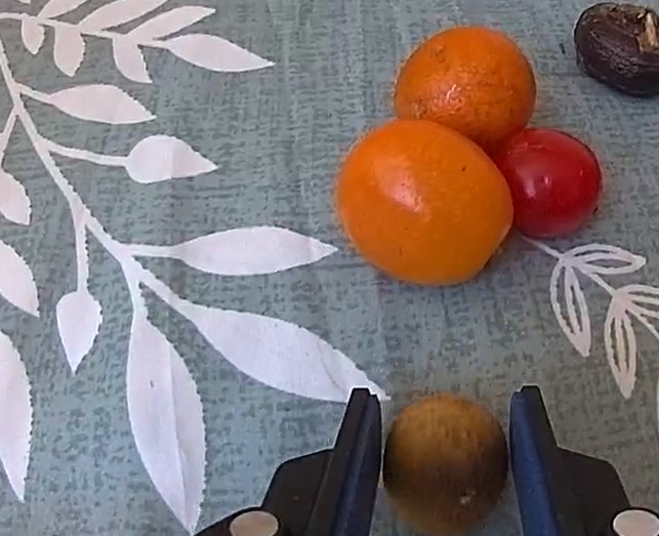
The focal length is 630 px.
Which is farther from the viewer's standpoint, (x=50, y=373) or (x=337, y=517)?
(x=50, y=373)

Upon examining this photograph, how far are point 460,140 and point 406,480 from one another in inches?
3.03

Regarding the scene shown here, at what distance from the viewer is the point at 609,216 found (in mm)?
165

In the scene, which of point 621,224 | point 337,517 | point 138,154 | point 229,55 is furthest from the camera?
point 229,55

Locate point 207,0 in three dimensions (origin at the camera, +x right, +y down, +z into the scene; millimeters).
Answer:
(-51, -102, 228)

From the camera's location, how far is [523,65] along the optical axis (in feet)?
0.521

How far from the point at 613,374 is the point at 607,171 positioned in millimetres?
68

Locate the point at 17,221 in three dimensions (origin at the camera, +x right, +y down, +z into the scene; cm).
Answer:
(-9.4, -1.3, 17.3)

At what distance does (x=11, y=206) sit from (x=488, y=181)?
139mm

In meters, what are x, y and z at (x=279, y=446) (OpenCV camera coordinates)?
(-0.012, 0.039, 0.134)

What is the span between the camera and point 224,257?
0.533 feet

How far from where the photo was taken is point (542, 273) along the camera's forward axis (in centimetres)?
15.5

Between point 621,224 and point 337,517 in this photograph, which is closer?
point 337,517

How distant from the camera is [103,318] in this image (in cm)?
15.5

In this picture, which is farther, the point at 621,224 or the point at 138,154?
the point at 138,154

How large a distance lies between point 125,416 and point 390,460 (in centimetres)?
6.3

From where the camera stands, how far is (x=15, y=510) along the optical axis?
12.5cm

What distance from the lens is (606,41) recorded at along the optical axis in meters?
0.185

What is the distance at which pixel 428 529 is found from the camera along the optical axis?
0.113 metres

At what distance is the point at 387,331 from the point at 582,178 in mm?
62

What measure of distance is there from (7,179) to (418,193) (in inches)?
5.22

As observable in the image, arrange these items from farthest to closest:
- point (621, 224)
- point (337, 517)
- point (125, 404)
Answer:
point (621, 224) > point (125, 404) > point (337, 517)

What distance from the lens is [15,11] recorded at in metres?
0.235
